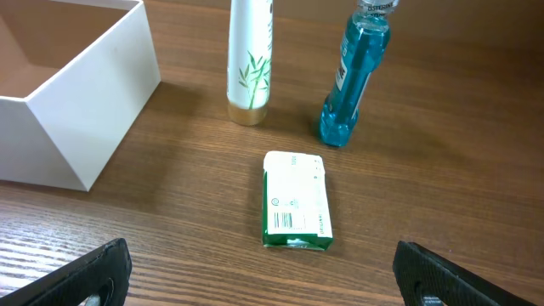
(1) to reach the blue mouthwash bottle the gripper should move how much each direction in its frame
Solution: right by 8.0 centimetres, up by 6.5 centimetres, forward by 17.6 centimetres
